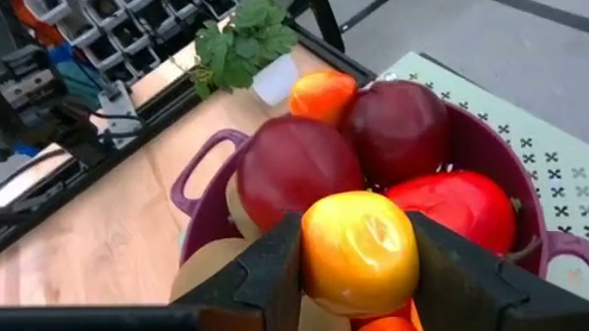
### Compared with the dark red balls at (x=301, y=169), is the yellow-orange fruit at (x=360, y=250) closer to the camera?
Yes.

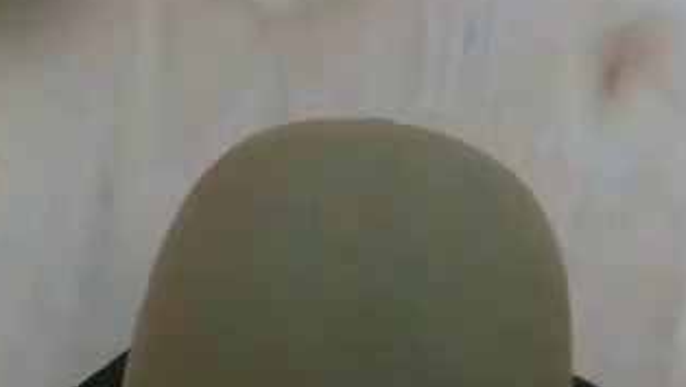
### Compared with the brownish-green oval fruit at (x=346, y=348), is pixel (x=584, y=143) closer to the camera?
No.

